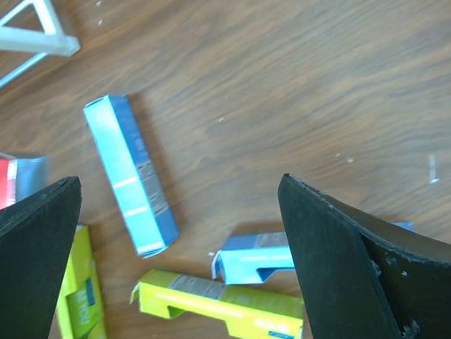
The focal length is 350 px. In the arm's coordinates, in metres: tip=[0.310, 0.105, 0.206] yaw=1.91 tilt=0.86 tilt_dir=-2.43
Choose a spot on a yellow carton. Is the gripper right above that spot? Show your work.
Yellow carton: at (262, 317)
Where the gripper would land: (260, 144)
Error right in the picture ~ 0.010 m
Error up in the picture ~ -0.151 m
Picture right, in the arm's axes = (cos(yaw), sin(yaw)) = (cos(1.91), sin(1.91)) = (-0.333, 0.943)
Picture up, in the arm's axes = (-sin(yaw), cos(yaw)) = (-0.943, -0.333)
Move = error right * picture right + error up * picture up = 0.010 * (-0.333, 0.943) + (-0.151) * (-0.943, -0.333) = (0.139, 0.060) m
Target = tip + move = (0.310, 0.105) + (0.139, 0.060) = (0.449, 0.165) m
Length of the move = sqrt(0.139**2 + 0.060**2) = 0.151 m
Lined up (within 0.02 m)? 0.151 >= 0.02, so no
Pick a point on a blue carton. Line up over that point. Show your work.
Blue carton: at (132, 176)
Where the gripper would land: (260, 144)
Error right in the picture ~ -0.115 m
Error up in the picture ~ -0.032 m
Picture right, in the arm's axes = (cos(yaw), sin(yaw)) = (cos(1.91), sin(1.91)) = (-0.333, 0.943)
Picture up, in the arm's axes = (-sin(yaw), cos(yaw)) = (-0.943, -0.333)
Move = error right * picture right + error up * picture up = -0.115 * (-0.333, 0.943) + (-0.032) * (-0.943, -0.333) = (0.068, -0.098) m
Target = tip + move = (0.310, 0.105) + (0.068, -0.098) = (0.378, 0.007) m
Length of the move = sqrt(0.068**2 + (-0.098)**2) = 0.119 m
Already lined up (within 0.02 m)? 0.119 >= 0.02, so no
